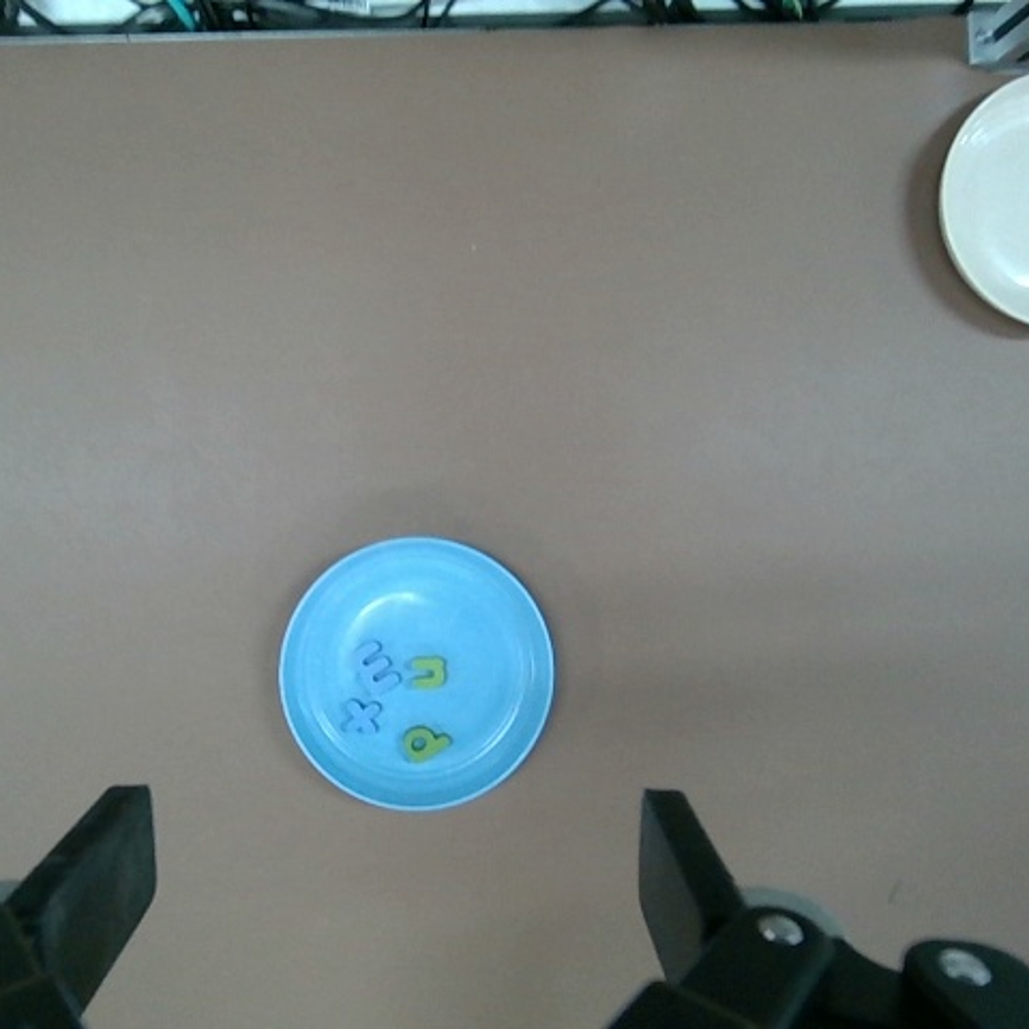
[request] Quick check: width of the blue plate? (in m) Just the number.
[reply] 0.197
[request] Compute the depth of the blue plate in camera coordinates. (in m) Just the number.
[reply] 0.624
